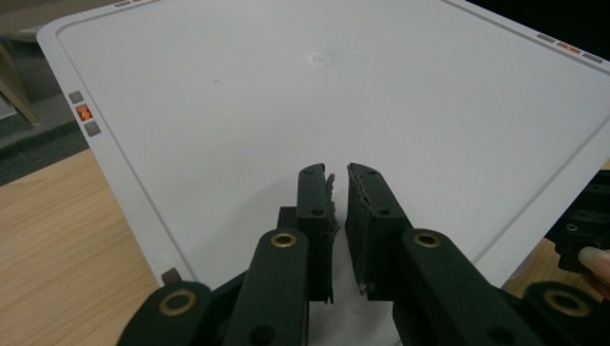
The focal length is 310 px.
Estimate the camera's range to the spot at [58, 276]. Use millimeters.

Roughly 263 millimeters

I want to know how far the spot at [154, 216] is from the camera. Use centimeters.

Roughly 10.8 centimeters

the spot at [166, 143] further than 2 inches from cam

Yes

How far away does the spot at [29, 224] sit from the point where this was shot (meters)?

Roughly 0.292 meters

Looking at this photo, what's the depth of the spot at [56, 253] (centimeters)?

Roughly 27.5 centimeters

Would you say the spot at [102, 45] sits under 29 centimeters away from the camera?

Yes

